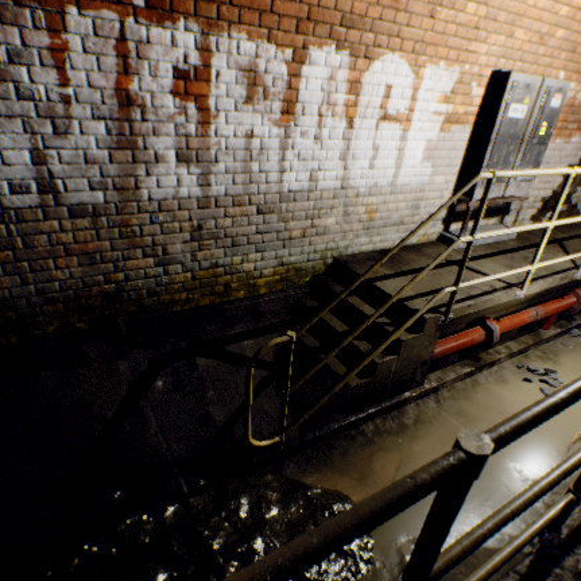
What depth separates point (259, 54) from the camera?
3439mm

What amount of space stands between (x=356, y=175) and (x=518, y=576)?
3661 mm

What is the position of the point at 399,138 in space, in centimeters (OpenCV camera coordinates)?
(113, -153, 454)

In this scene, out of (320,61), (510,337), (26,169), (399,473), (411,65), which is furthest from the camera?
(510,337)

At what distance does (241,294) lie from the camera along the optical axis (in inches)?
172

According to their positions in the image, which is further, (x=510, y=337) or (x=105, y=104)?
(x=510, y=337)

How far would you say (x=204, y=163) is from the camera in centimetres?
360

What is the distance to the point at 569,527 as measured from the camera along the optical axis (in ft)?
6.40

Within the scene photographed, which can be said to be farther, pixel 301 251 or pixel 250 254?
pixel 301 251

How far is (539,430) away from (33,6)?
16.5ft

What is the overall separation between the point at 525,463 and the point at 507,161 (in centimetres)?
348

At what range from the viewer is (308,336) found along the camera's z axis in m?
4.25

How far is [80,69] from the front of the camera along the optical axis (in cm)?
293

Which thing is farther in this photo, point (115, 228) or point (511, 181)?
point (511, 181)

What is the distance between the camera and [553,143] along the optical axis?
19.8ft

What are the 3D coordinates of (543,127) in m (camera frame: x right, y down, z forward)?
(3.05, -1.93, 5.21)

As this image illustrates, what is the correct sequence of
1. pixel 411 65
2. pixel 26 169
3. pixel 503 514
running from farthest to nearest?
pixel 411 65
pixel 26 169
pixel 503 514

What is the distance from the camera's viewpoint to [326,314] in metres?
4.33

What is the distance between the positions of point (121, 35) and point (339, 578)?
369cm

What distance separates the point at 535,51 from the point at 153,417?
5489mm

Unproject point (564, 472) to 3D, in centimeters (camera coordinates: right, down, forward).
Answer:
(94, 62, 135)

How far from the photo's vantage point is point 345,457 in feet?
11.5

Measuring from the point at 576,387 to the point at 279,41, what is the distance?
333 cm
